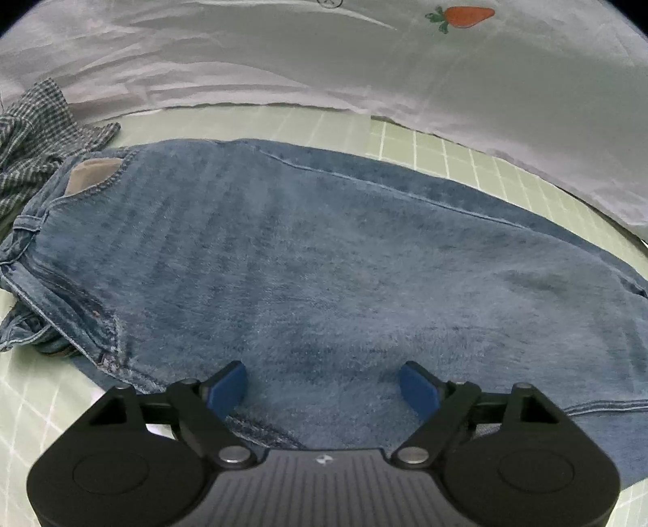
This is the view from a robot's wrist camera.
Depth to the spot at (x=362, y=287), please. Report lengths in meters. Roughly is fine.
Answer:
0.19 m.
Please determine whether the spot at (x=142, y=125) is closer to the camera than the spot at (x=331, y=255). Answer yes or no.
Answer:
No.
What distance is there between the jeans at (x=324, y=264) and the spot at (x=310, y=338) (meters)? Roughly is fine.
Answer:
0.05 m.
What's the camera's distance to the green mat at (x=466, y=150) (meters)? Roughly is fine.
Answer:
0.33 m.
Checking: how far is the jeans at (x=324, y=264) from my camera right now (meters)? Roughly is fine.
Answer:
0.19 m.
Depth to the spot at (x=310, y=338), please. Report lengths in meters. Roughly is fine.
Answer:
0.16 m.
